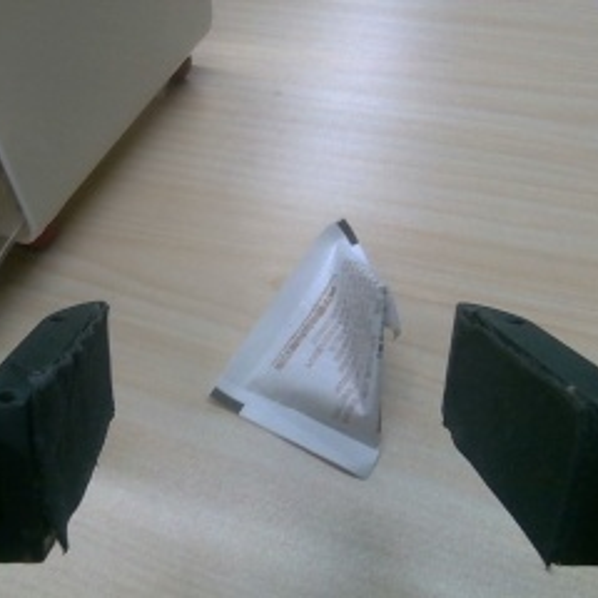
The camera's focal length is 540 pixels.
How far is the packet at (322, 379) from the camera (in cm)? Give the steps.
Physical size ≈ 4.9 cm
Endpoints: (287, 438), (381, 282)
Size in the image = √((381 − 287)² + (438 − 282)²) = 182 px
Distance = focal length × physical size / size in the image = 540 × 4.9 / 182 = 14.5 cm
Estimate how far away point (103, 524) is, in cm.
13.7
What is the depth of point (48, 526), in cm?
7.1
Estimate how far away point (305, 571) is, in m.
0.129
